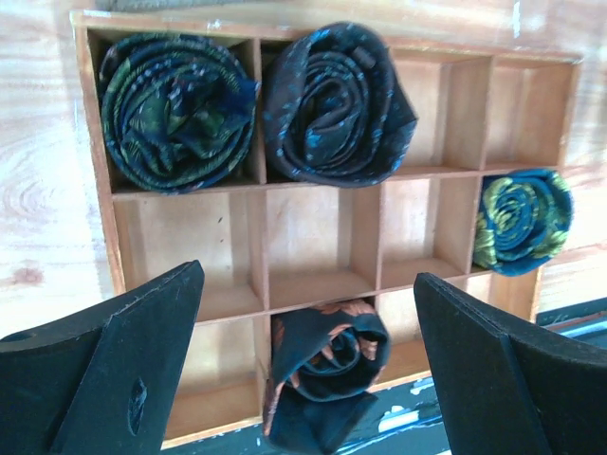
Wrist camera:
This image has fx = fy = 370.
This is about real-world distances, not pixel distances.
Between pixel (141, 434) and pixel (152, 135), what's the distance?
12.9 cm
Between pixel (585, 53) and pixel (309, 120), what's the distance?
31.2 cm
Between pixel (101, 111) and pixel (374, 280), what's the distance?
19.9 cm
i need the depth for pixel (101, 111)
17.6 cm
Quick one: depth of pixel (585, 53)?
34.6 cm
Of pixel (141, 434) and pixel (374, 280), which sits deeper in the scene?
pixel (374, 280)
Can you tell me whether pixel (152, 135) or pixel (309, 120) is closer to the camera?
pixel (152, 135)
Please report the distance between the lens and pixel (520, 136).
33.4 cm
